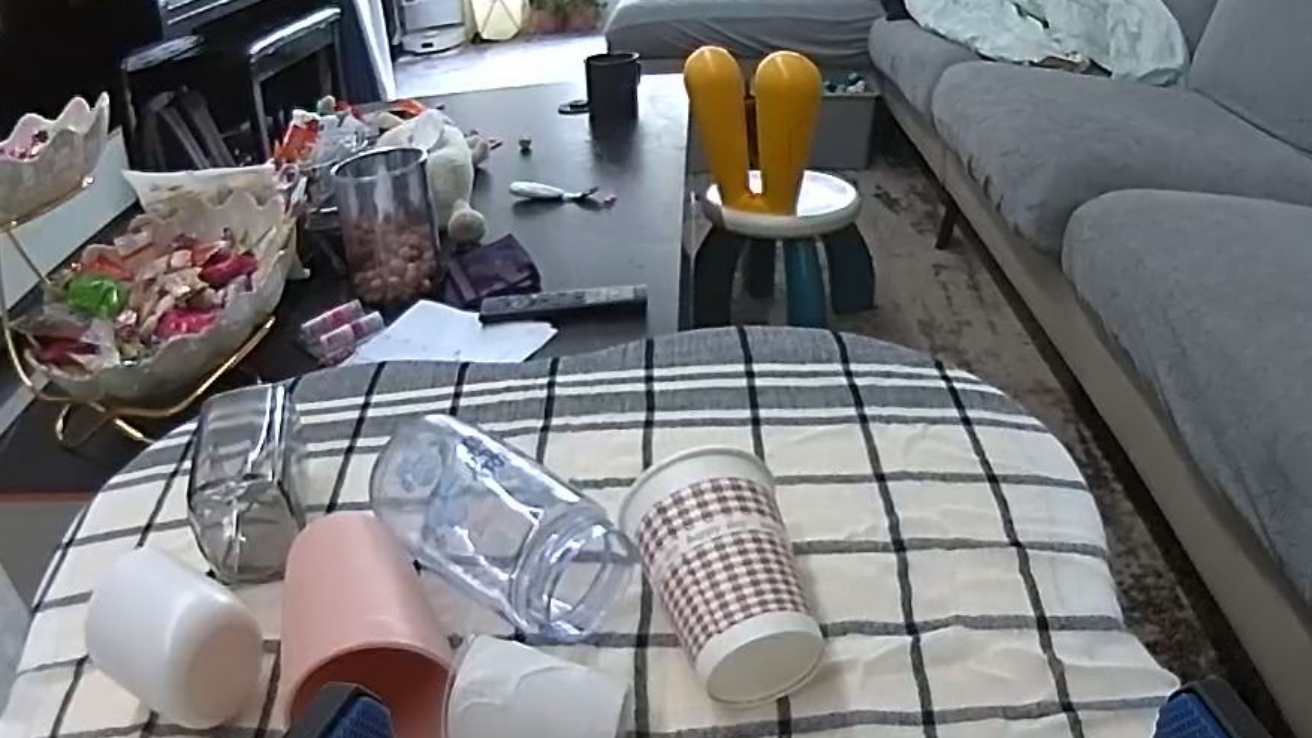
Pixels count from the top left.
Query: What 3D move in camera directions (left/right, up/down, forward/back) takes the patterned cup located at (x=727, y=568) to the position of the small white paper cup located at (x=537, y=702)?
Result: Left: 0.069 m, down: 0.046 m, back: 0.038 m
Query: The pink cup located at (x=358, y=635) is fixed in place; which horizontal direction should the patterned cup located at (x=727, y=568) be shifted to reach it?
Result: Left
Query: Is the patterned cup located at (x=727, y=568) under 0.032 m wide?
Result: No
